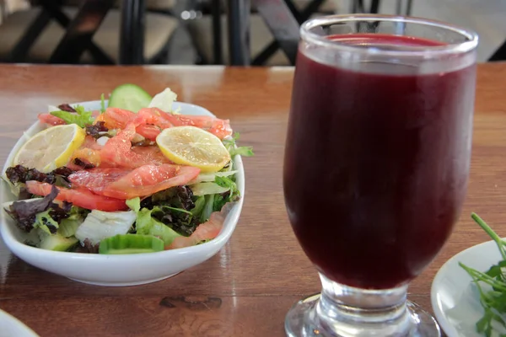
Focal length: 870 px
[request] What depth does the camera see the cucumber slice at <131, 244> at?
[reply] Approximately 43.9 centimetres
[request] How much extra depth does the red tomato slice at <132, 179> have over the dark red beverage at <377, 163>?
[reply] Approximately 9.5 centimetres
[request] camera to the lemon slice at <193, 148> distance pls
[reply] Approximately 51.3 centimetres
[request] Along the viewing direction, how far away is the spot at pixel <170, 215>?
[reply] Approximately 48.1 centimetres
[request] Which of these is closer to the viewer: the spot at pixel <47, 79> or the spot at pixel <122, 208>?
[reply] The spot at pixel <122, 208>
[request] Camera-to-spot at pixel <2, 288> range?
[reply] Approximately 43.8 centimetres
